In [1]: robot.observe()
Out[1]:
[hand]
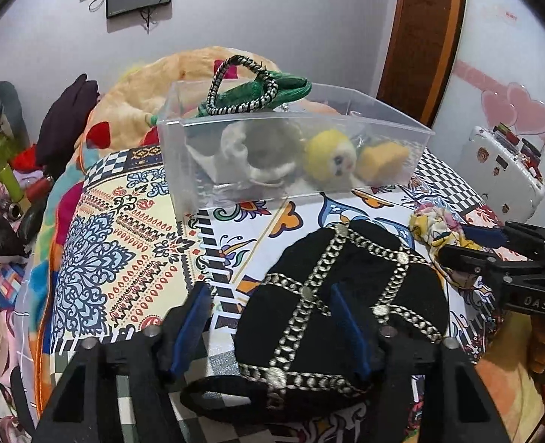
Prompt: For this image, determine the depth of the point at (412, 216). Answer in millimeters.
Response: approximately 183 millimeters

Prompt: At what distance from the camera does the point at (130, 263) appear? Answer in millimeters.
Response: approximately 132 millimeters

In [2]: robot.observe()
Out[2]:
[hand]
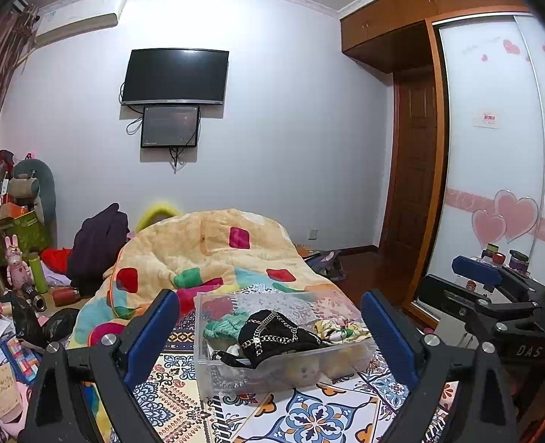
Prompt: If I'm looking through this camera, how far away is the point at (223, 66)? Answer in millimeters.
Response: approximately 1357 millimeters

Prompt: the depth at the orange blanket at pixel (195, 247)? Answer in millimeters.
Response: approximately 814 millimeters

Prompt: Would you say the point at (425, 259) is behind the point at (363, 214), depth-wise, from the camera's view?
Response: no

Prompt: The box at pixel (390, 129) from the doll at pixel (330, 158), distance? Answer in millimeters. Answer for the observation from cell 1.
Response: approximately 64 millimeters

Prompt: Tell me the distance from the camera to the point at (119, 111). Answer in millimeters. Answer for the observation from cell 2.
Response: approximately 1225 millimeters

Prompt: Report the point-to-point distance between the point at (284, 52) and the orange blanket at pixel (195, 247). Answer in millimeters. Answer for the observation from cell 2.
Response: approximately 1722 millimeters

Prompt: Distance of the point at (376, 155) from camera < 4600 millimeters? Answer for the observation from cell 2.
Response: yes

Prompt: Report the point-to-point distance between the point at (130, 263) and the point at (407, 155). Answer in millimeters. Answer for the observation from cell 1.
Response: approximately 262 millimeters

